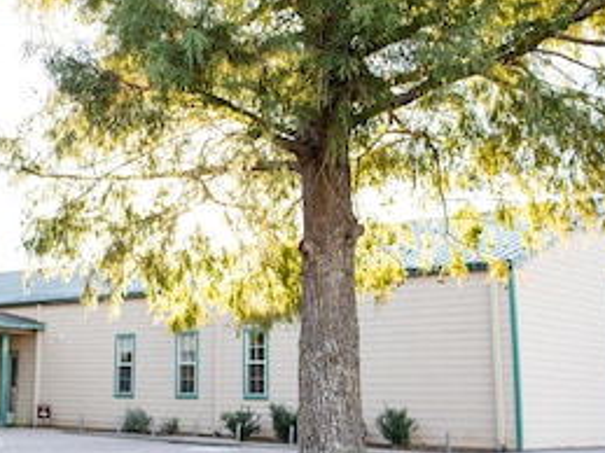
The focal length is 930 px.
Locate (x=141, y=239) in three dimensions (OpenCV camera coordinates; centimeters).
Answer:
(-129, 10, 730)

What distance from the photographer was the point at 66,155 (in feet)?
22.1

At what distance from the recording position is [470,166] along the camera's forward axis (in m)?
7.20

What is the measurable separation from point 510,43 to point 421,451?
14.1 metres

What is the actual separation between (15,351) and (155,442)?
26.7 feet

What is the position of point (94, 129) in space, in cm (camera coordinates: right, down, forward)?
(-148, -69, 644)

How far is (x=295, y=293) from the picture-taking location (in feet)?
26.7

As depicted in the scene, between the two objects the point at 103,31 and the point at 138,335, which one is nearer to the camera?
the point at 103,31

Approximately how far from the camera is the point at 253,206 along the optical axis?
7751mm

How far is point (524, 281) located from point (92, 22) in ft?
46.5

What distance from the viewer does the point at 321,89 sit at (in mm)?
5532

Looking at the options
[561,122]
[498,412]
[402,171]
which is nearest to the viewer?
[561,122]

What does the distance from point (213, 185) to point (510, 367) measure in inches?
481

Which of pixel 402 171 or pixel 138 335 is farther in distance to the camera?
pixel 138 335

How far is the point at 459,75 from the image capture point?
543 centimetres

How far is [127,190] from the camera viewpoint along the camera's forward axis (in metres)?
7.17

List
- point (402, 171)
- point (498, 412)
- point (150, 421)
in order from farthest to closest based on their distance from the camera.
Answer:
point (150, 421) → point (498, 412) → point (402, 171)

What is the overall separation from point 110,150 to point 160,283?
1.29 meters

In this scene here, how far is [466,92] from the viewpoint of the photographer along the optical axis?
6.54 meters

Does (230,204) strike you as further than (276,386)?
No

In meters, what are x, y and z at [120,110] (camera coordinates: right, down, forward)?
(-1.24, -0.78, 6.17)

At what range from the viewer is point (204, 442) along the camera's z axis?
68.3ft

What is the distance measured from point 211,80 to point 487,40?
1.57 metres
